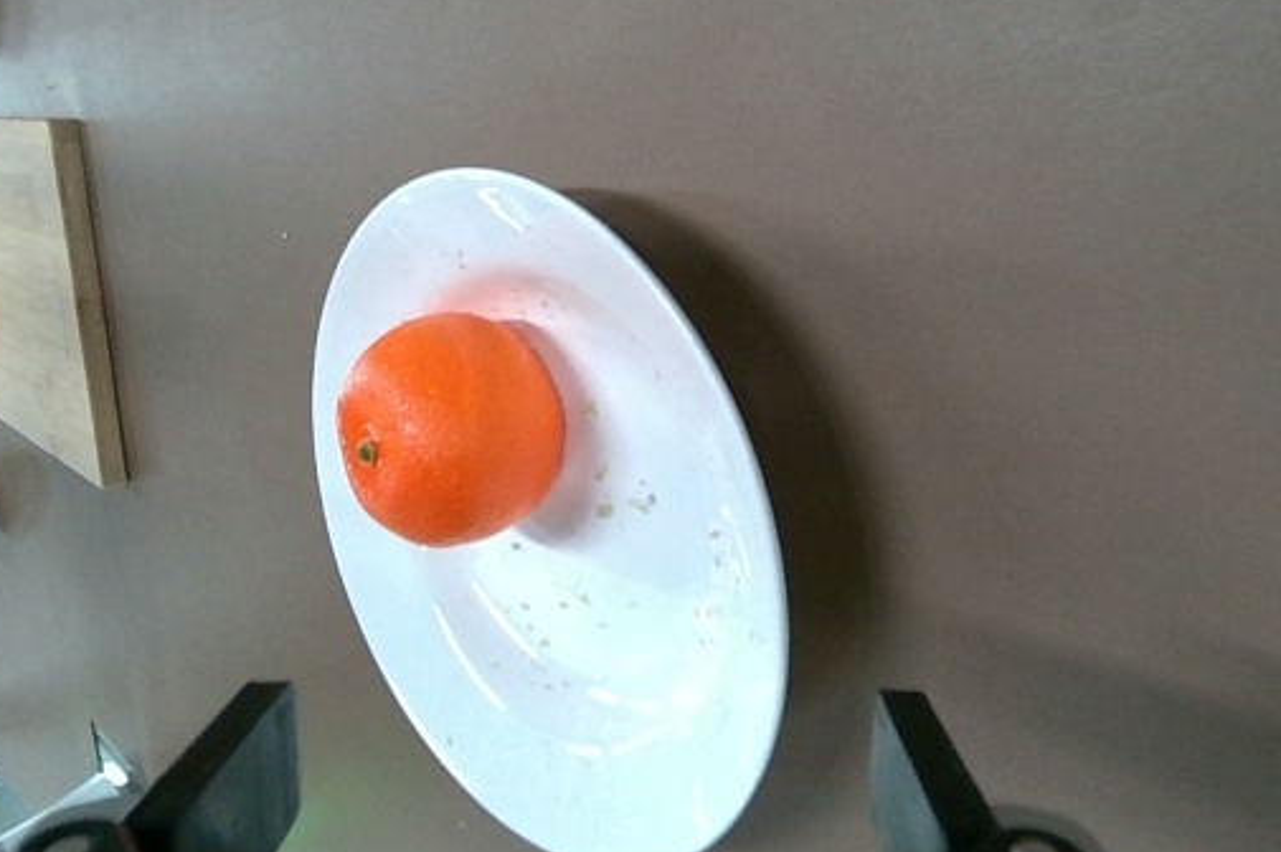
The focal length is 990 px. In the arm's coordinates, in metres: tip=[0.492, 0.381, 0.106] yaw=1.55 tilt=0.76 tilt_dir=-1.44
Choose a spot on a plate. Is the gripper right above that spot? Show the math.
Plate: pixel (587, 660)
Where the gripper would land: (923, 516)
Offset right in the picture ≈ -0.114 m
Offset up in the picture ≈ -0.079 m
Picture right, in the arm's axes = (cos(yaw), sin(yaw)) = (cos(1.55), sin(1.55)) = (0.021, 1.000)
Picture up, in the arm's axes = (-sin(yaw), cos(yaw)) = (-1.000, 0.021)
Move = offset right · picture right + offset up · picture up = -0.114 · (0.021, 1.000) + (-0.079) · (-1.000, 0.021) = (0.077, -0.116) m
New position = tip + move = (0.492, 0.381) + (0.077, -0.116) = (0.569, 0.265) m
Distance to move = √(0.077² + (-0.116)²) = 0.139 m
Lined up (within 0.02 m)? 0.139 ≥ 0.02, so no
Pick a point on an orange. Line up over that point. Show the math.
Orange: pixel (452, 424)
Where the gripper would land: (923, 516)
Offset right in the picture ≈ -0.121 m
Offset up in the picture ≈ 0.011 m
Picture right, in the arm's axes = (cos(yaw), sin(yaw)) = (cos(1.55), sin(1.55)) = (0.021, 1.000)
Picture up, in the arm's axes = (-sin(yaw), cos(yaw)) = (-1.000, 0.021)
Move = offset right · picture right + offset up · picture up = -0.121 · (0.021, 1.000) + 0.011 · (-1.000, 0.021) = (-0.014, -0.121) m
New position = tip + move = (0.492, 0.381) + (-0.014, -0.121) = (0.478, 0.260) m
Distance to move = √((-0.014)² + (-0.121)²) = 0.122 m
Lined up already (within 0.02 m)? 0.122 ≥ 0.02, so no
